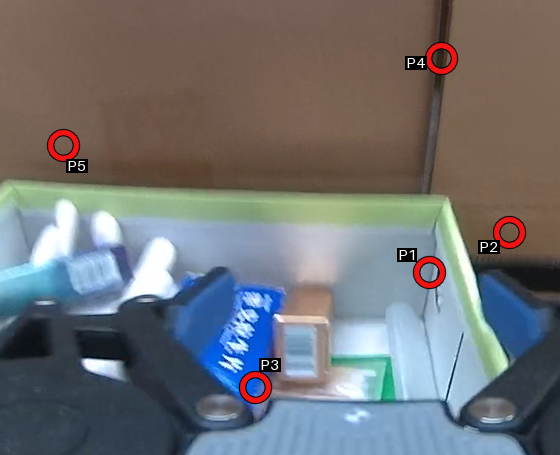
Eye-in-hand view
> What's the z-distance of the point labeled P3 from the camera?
7.6 in
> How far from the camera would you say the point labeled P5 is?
10.7 in
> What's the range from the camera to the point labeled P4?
8.6 in
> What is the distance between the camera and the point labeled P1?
9.9 in
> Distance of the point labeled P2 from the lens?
10.4 in
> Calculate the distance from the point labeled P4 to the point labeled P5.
9.1 in
